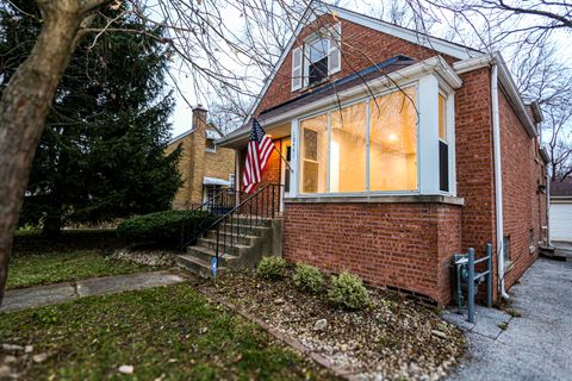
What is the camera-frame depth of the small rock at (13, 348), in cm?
245.8
